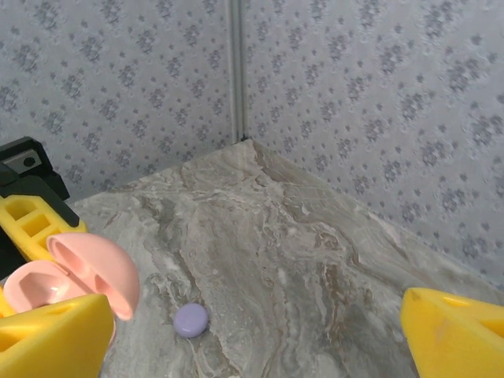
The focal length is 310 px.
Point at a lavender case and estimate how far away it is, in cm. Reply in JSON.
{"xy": [190, 320], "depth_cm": 43.4}
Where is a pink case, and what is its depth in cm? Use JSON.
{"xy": [71, 276], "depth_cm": 12.5}
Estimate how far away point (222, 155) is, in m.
0.84
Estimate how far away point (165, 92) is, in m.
0.77
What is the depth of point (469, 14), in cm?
41.0
